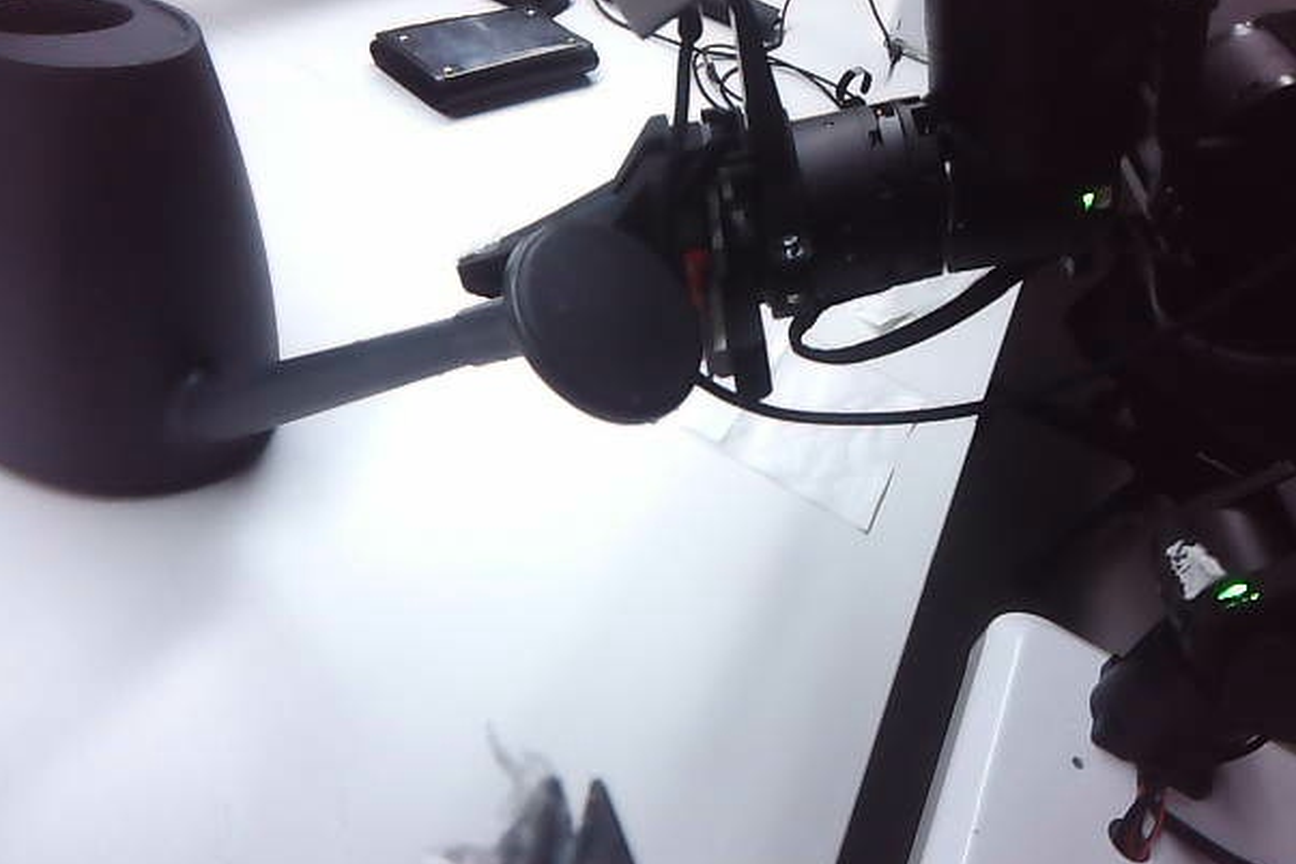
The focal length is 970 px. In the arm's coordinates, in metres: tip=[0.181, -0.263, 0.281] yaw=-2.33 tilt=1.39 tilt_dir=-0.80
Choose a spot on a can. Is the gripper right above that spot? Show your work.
Can: pixel (89, 233)
Spot straight below the gripper: below the image
Offset right in the image ≈ -0.171 m
Offset up in the image ≈ 0.253 m
Image right, in the arm's axes = (cos(yaw), sin(yaw)) = (cos(-2.33), sin(-2.33)) = (-0.688, -0.725)
Image up, in the arm's axes = (-sin(yaw), cos(yaw)) = (0.725, -0.688)
Move = offset right · image right + offset up · image up = -0.171 · (-0.688, -0.725) + 0.253 · (0.725, -0.688) = (0.301, -0.050) m
New position = tip + move = (0.181, -0.263) + (0.301, -0.050) = (0.482, -0.313) m
Distance to move = √(0.301² + (-0.050)²) = 0.305 m
Lined up (within 0.02 m)? 0.305 ≥ 0.02, so no
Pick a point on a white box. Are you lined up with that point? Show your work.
White box: pixel (1032, 770)
Spot straight below the gripper: below the image
Offset right in the image ≈ 0.234 m
Offset up in the image ≈ 0.193 m
Image right, in the arm's axes = (cos(yaw), sin(yaw)) = (cos(-2.33), sin(-2.33)) = (-0.688, -0.725)
Image up, in the arm's axes = (-sin(yaw), cos(yaw)) = (0.725, -0.688)
Move = offset right · image right + offset up · image up = 0.234 · (-0.688, -0.725) + 0.193 · (0.725, -0.688) = (-0.021, -0.302) m
New position = tip + move = (0.181, -0.263) + (-0.021, -0.302) = (0.160, -0.565) m
Distance to move = √((-0.021)² + (-0.302)²) = 0.303 m
Lined up (within 0.02 m)? 0.303 ≥ 0.02, so no
